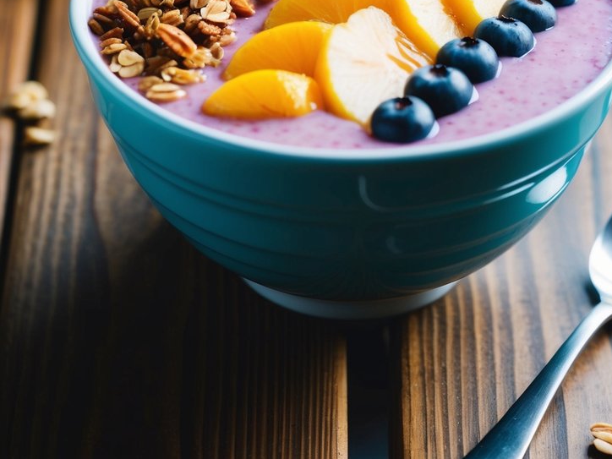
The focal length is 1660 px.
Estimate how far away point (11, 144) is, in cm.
54.3
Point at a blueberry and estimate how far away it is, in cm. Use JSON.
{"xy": [439, 89], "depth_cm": 42.9}
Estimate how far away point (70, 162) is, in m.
0.54
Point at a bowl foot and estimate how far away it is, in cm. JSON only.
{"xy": [351, 305], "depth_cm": 47.0}
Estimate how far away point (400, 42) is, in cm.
45.6
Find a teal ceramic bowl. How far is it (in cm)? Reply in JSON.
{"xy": [349, 191], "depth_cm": 41.6}
